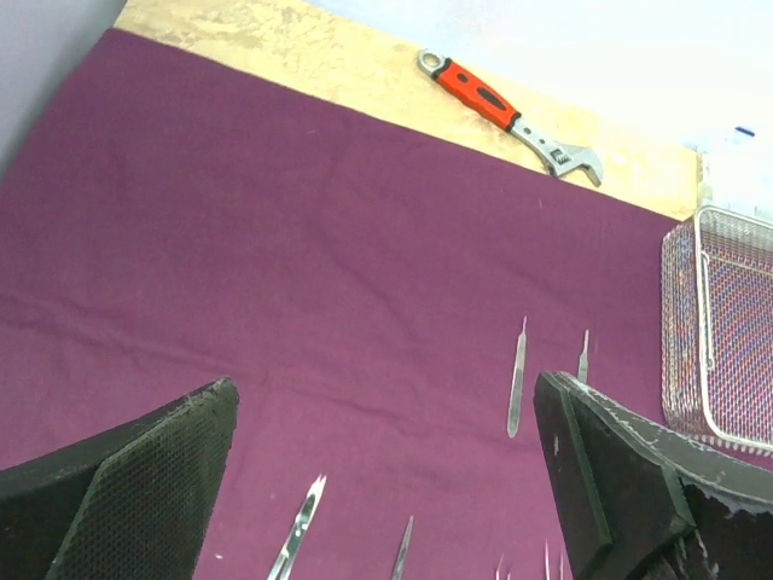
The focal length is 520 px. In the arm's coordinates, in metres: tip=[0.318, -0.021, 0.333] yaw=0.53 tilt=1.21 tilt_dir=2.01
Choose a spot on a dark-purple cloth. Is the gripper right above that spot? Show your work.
Dark-purple cloth: pixel (238, 232)
Spot straight below the gripper: (313, 450)
Error right in the picture ≈ -0.082 m
Error up in the picture ≈ 0.190 m
Picture right, in the arm's axes = (cos(yaw), sin(yaw)) = (cos(0.53), sin(0.53)) = (0.863, 0.506)
Picture up, in the arm's axes = (-sin(yaw), cos(yaw)) = (-0.506, 0.863)
Move = error right · picture right + error up · picture up = -0.082 · (0.863, 0.506) + 0.190 · (-0.506, 0.863) = (-0.167, 0.122) m
Goal = tip + move = (0.318, -0.021) + (-0.167, 0.122) = (0.151, 0.101) m
Length of the move = √((-0.167)² + 0.122²) = 0.207 m
Lined up (within 0.02 m)? 0.207 ≥ 0.02, so no
